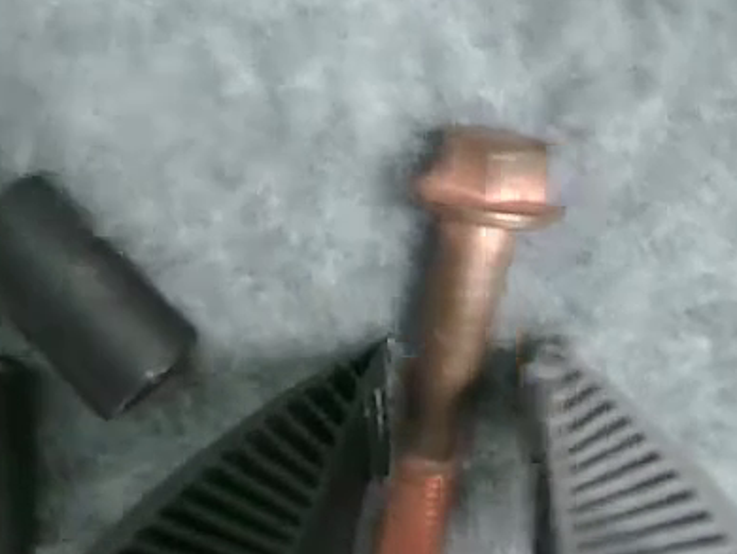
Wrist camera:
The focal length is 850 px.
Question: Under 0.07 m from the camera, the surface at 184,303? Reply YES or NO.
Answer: NO

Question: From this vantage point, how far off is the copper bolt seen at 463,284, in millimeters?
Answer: 120 mm

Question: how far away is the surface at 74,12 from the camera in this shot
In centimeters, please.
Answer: 13.7 cm

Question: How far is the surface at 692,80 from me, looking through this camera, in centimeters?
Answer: 11.5 cm

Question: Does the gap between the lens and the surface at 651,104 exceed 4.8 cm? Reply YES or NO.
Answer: YES

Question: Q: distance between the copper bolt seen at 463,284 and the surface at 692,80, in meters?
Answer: 0.043 m

